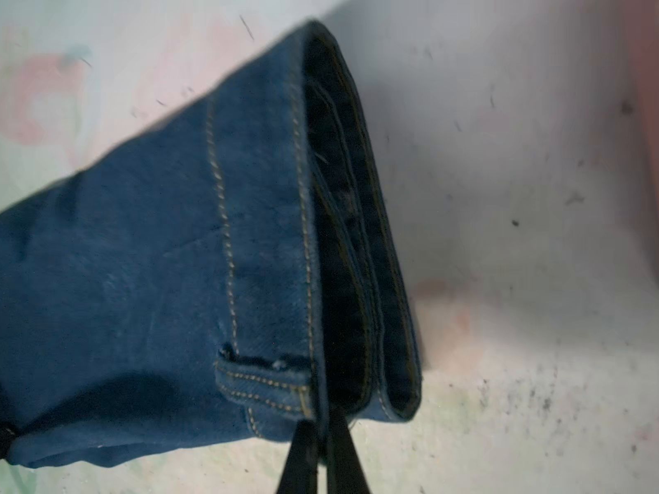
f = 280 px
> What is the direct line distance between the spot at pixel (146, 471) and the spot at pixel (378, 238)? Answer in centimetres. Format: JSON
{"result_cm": 26.0}
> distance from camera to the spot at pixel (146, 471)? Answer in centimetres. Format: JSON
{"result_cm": 21.5}
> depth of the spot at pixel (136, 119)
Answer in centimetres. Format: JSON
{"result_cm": 20.3}
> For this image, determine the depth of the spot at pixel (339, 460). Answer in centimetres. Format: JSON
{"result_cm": 6.7}
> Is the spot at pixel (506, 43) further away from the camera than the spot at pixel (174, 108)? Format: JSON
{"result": false}
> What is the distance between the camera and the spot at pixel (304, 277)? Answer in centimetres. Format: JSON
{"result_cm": 9.2}
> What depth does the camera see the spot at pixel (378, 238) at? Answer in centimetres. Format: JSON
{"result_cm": 13.2}
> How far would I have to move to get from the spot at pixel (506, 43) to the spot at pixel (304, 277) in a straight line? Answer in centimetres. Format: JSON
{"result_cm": 12.1}
